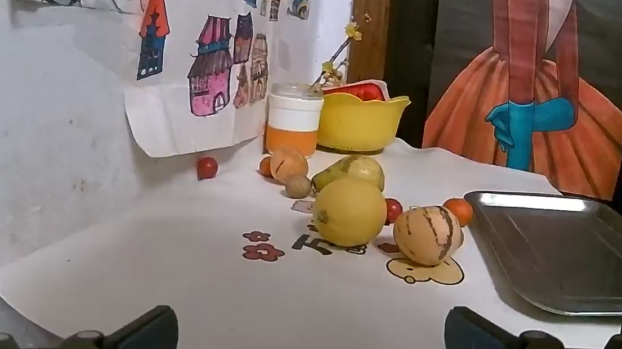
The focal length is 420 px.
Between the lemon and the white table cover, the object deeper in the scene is the lemon.
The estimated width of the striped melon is 5 cm.
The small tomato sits 46 cm from the camera.
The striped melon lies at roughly 29 cm from the camera.
